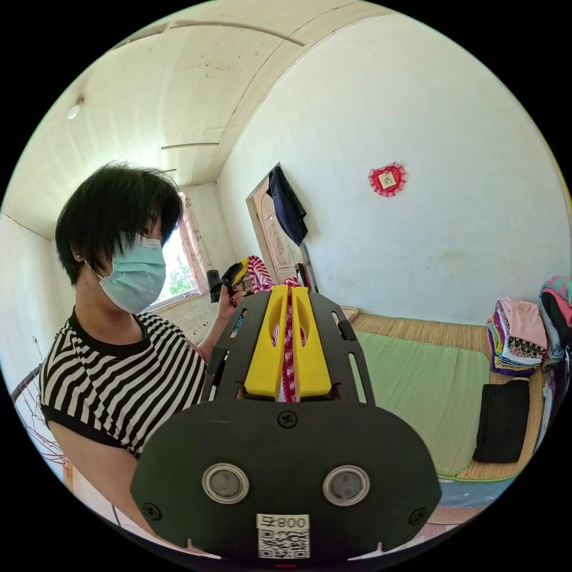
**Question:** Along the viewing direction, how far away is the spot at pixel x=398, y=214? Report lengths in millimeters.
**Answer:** Somewhere near 704 mm.

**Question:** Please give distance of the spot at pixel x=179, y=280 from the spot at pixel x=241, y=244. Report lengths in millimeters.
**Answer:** The distance is about 1130 mm.

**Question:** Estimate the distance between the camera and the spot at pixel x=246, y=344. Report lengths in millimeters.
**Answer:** 75 mm from the camera.

